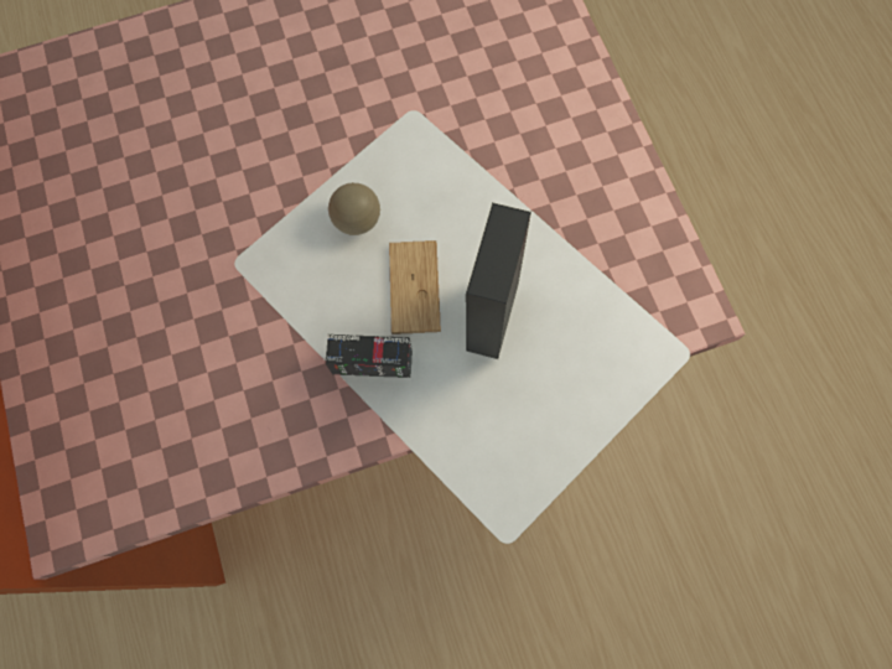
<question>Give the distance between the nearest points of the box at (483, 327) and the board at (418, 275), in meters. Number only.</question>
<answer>0.036</answer>
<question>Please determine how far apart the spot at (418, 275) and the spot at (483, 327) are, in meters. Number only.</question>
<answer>0.166</answer>
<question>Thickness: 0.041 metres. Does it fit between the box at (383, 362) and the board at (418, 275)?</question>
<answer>No.</answer>
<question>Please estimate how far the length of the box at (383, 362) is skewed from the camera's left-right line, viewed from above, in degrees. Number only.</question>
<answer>3</answer>
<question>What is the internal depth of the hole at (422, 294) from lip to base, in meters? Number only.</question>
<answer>0.005</answer>
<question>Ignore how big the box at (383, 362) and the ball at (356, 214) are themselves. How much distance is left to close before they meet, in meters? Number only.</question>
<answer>0.140</answer>
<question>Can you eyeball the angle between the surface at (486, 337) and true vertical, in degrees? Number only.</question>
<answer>0</answer>
